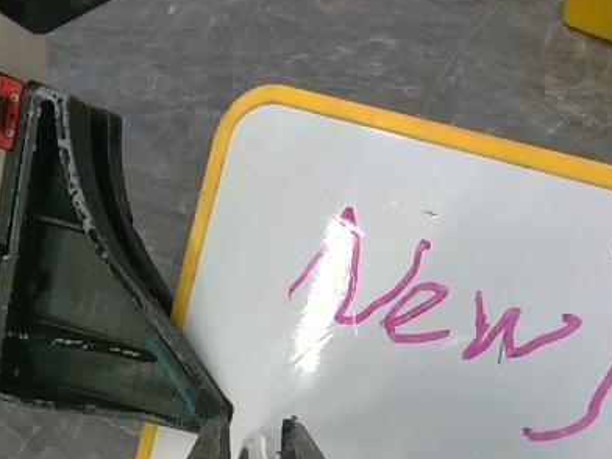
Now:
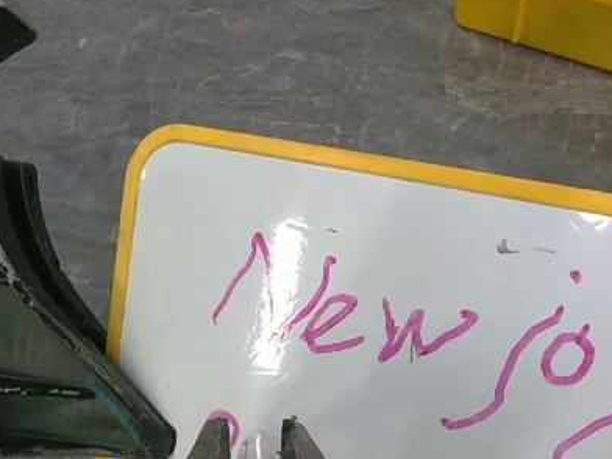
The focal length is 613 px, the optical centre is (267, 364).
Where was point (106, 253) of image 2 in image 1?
[173, 223]
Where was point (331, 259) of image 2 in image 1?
[425, 244]
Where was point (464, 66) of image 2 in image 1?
[567, 68]
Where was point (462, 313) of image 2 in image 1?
[564, 316]
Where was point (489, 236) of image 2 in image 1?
[607, 236]
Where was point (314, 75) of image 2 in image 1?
[406, 63]
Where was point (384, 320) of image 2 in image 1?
[475, 315]
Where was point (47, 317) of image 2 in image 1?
[118, 272]
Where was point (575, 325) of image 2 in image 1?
out of view
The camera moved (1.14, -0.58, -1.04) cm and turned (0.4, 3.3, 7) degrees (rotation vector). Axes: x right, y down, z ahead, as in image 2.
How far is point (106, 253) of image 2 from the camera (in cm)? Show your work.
Match in image 1: (173, 223)
Lens distortion: small
Corrected for the turn = (173, 223) rotated by (-0.4, -3.3, -7) degrees = (120, 241)
Parallax in x = 120 - 106 = 14 px
Pixels from centre = 120 - 267 = -147 px
Depth = (focal length * move right - pixels from centre * move ahead) / parallax = (613 * 1.14 - (-147) * (-1.04)) / 14 = (698.82 - 152.88) / 14 = 545.94 / 14 = 39.0 cm
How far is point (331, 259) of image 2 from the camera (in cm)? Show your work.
Match in image 1: (425, 244)
Lens distortion: small
Corrected for the turn = (425, 244) rotated by (-0.4, -3.3, -7) degrees = (373, 234)
Parallax in x = 373 - 331 = 42 px
Pixels from centre = 373 - 267 = 106 px
Depth = (focal length * move right - pixels from centre * move ahead) / parallax = (613 * 1.14 - 106 * (-1.04)) / 42 = (698.82 - (-110.24)) / 42 = 809.06 / 42 = 19.3 cm
